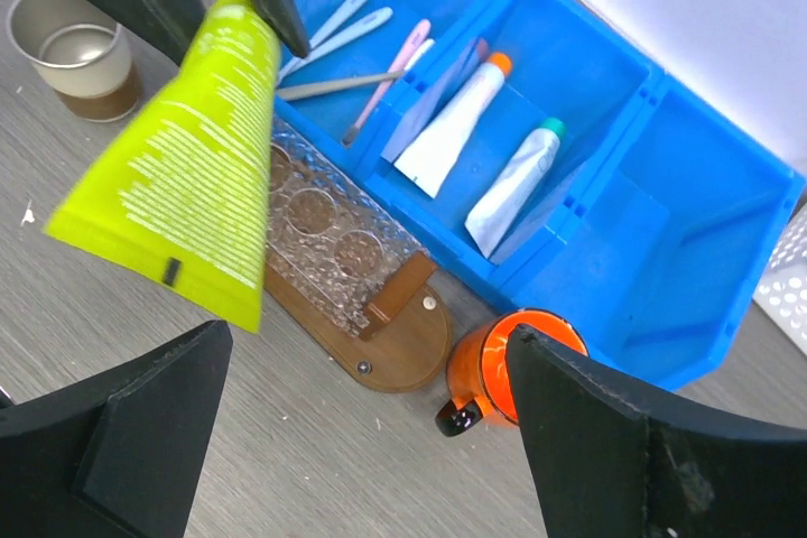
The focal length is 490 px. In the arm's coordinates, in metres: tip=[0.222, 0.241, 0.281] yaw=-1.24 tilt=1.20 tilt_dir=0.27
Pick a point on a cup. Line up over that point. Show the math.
Cup: at (66, 36)
Spot straight below the gripper: (312, 399)
Gap right in the picture: about -0.222 m
Gap up in the picture: about 0.290 m
Picture right, in the arm's axes = (cos(yaw), sin(yaw)) = (cos(-1.24), sin(-1.24)) = (0.325, -0.946)
Picture up, in the arm's axes = (-sin(yaw), cos(yaw)) = (0.946, 0.325)
Move = gap right * picture right + gap up * picture up = -0.222 * (0.325, -0.946) + 0.290 * (0.946, 0.325) = (0.202, 0.304) m
Goal = tip + move = (0.222, 0.241) + (0.202, 0.304) = (0.424, 0.545) m
Distance to move = sqrt(0.202^2 + 0.304^2) = 0.365 m
Already lined up (within 0.02 m)? 0.365 >= 0.02, so no
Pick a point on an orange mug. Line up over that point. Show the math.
Orange mug: at (479, 383)
Spot straight below the gripper: (312, 399)
Gap right in the picture: about 0.113 m
Gap up in the picture: about 0.006 m
Picture right, in the arm's axes = (cos(yaw), sin(yaw)) = (cos(-1.24), sin(-1.24)) = (0.325, -0.946)
Picture up, in the arm's axes = (-sin(yaw), cos(yaw)) = (0.946, 0.325)
Move = gap right * picture right + gap up * picture up = 0.113 * (0.325, -0.946) + 0.006 * (0.946, 0.325) = (0.042, -0.105) m
Goal = tip + move = (0.222, 0.241) + (0.042, -0.105) = (0.264, 0.136) m
Distance to move = sqrt(0.042^2 + (-0.105)^2) = 0.113 m
Already lined up (within 0.02 m)? 0.113 >= 0.02, so no
